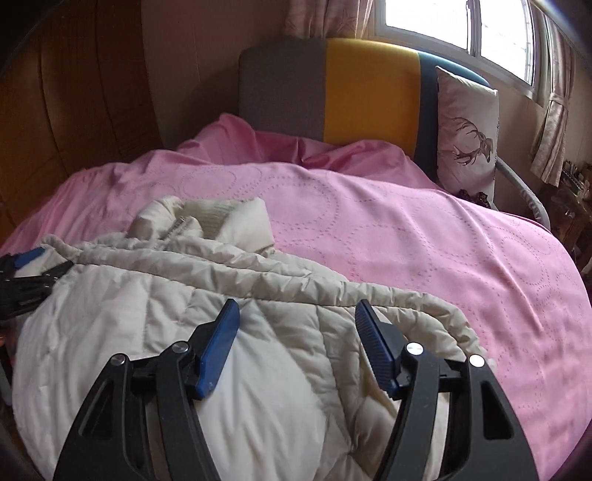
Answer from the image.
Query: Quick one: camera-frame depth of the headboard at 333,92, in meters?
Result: 0.744
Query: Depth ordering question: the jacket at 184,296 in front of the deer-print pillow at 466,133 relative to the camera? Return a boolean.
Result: true
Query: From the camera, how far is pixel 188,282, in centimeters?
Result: 13.4
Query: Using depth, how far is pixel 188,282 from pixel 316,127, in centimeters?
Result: 87.9
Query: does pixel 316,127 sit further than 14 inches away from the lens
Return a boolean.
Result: true
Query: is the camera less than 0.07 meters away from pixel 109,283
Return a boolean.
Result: false
